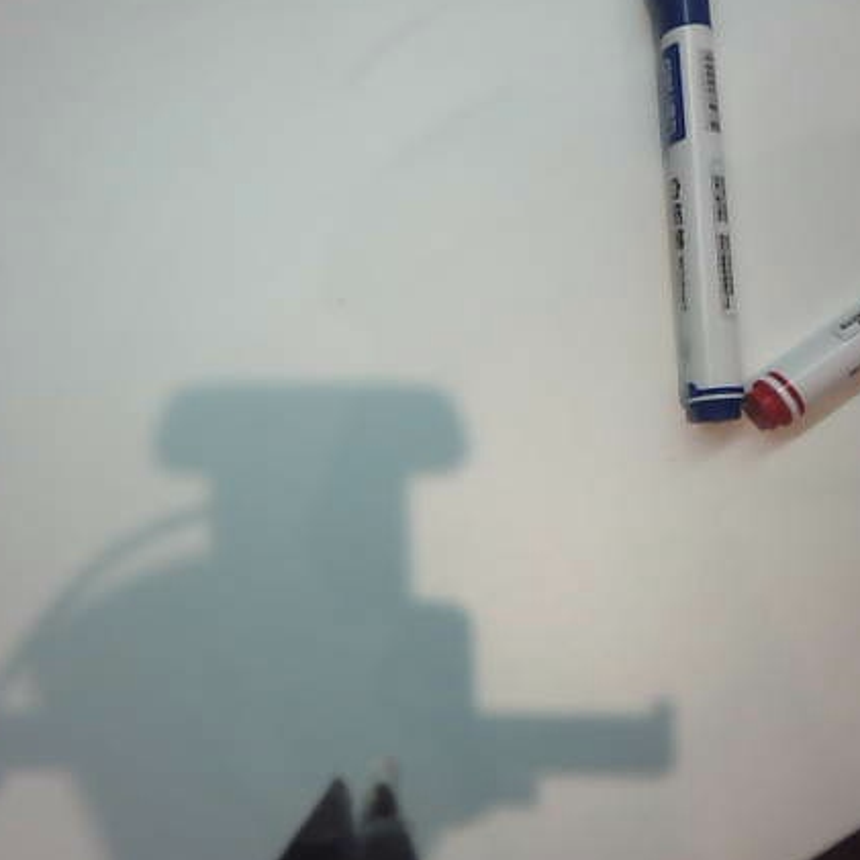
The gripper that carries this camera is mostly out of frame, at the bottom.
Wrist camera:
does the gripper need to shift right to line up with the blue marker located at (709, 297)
yes
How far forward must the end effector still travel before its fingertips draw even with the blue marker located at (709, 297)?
approximately 18.6 centimetres
